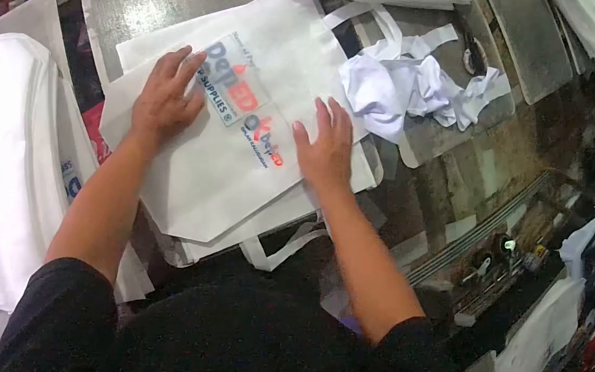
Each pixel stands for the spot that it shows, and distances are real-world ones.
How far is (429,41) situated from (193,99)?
1.579ft

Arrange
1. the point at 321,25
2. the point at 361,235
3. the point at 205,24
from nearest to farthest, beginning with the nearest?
the point at 361,235 < the point at 205,24 < the point at 321,25

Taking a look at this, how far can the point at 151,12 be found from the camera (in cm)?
44.9

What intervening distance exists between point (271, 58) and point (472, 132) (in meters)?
0.47

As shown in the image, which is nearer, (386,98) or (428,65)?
(386,98)

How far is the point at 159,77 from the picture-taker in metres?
0.41

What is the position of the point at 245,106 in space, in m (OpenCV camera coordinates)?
(-0.081, -0.123, 0.500)

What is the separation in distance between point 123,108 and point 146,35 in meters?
0.13

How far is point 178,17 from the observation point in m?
0.47

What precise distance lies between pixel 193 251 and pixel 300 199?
191 millimetres

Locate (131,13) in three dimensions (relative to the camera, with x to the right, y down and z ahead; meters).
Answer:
(-0.271, -0.283, 0.440)

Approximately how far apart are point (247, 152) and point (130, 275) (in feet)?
0.88

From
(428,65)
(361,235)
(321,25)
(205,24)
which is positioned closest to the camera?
(361,235)

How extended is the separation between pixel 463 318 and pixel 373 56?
1695 millimetres

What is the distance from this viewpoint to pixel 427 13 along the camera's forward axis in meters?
0.59

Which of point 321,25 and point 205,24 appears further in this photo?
point 321,25

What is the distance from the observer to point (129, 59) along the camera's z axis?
0.44m

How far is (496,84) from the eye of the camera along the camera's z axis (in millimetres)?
667

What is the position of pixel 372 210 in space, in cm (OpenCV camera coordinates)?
(33.5, 11.0, 144.2)

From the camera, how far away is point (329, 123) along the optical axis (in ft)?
1.59

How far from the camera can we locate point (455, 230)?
1.64 m

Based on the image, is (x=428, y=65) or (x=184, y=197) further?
(x=428, y=65)

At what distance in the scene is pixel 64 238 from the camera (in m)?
0.25
